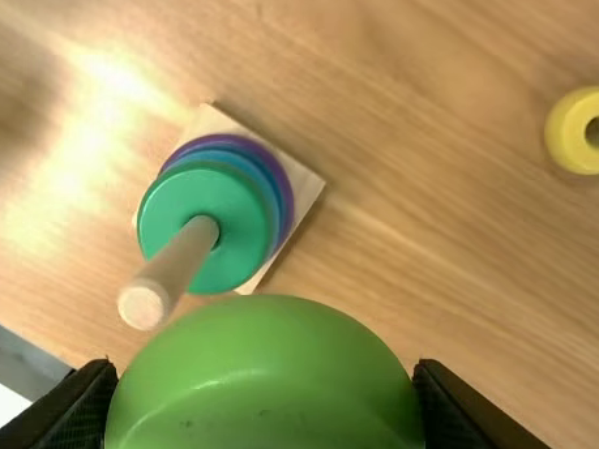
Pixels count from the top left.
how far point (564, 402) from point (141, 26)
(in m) ~0.35 meters
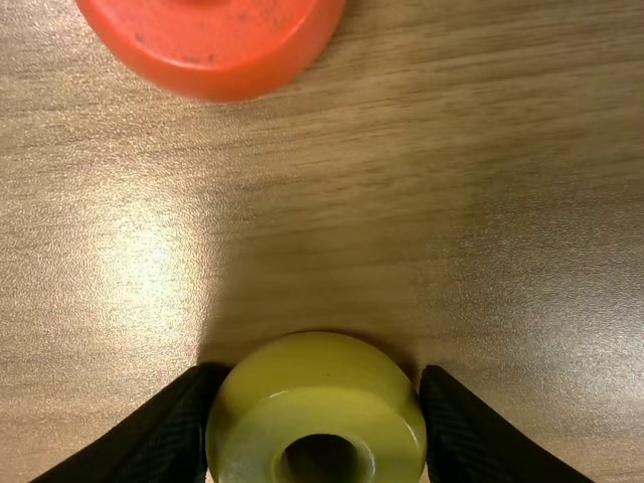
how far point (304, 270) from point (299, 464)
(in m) ~0.04 meters
